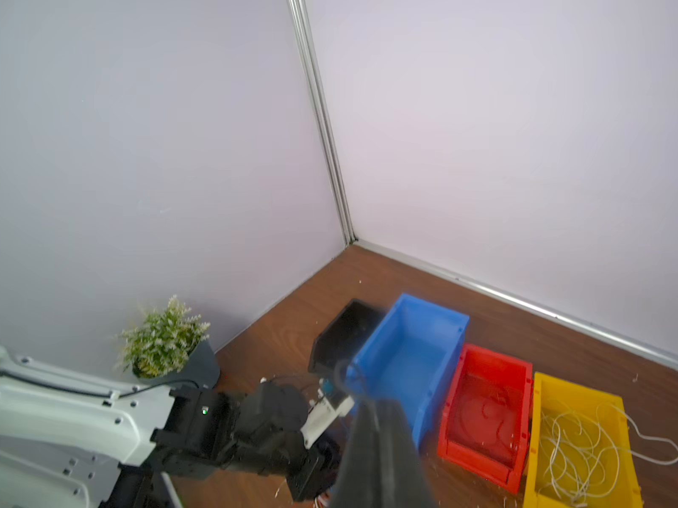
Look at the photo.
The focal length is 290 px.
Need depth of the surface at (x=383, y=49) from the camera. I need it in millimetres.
Roughly 613 millimetres from the viewpoint.

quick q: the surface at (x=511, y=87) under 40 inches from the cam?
Yes

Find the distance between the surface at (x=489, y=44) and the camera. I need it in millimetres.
It's about 470 millimetres away.

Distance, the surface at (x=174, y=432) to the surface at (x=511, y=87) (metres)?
Looks like 0.68 metres.

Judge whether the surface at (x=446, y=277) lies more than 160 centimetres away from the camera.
No

